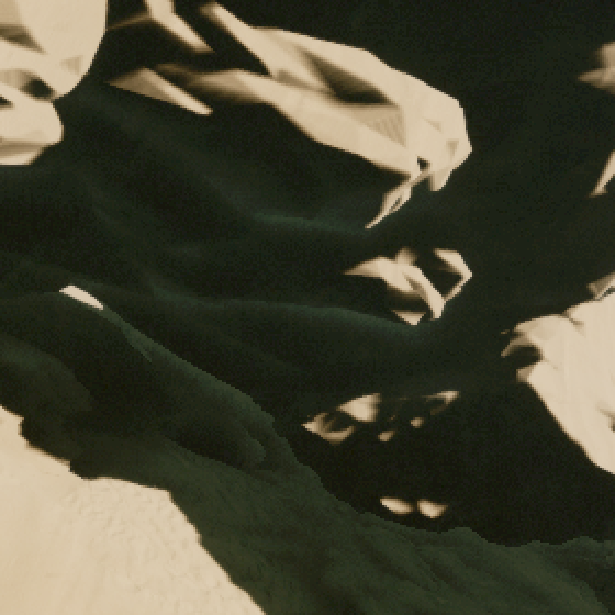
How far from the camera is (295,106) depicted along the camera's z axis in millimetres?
12343

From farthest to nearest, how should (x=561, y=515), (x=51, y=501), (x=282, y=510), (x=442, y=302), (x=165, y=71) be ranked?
(x=282, y=510) → (x=442, y=302) → (x=561, y=515) → (x=51, y=501) → (x=165, y=71)

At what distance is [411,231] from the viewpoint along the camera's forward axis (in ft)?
53.7

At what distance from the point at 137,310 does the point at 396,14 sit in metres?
11.4

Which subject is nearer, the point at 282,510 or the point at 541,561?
the point at 282,510

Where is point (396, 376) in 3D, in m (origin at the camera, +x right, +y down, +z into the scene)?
(2.57, 1.75, 20.34)

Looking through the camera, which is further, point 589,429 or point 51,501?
point 589,429

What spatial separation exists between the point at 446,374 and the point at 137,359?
932cm

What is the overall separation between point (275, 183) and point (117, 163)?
358 centimetres

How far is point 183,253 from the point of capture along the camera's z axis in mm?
17428

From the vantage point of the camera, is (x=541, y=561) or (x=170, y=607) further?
(x=541, y=561)

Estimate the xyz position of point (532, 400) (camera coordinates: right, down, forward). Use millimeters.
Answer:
(5373, 2059, 16963)

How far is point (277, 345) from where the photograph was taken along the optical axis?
802 inches

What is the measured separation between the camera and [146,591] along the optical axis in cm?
1452

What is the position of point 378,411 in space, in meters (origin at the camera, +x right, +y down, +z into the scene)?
(1.88, 2.45, 18.56)

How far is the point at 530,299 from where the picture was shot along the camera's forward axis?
66.7 ft

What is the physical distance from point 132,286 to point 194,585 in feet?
24.2

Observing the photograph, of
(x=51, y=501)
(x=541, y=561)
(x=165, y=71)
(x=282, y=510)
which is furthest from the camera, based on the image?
(x=541, y=561)

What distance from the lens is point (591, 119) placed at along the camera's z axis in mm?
15611

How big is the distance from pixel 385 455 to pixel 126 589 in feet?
20.6

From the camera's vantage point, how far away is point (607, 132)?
15.7 m

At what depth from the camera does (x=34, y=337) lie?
19.7 metres

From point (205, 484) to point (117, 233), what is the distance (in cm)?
713
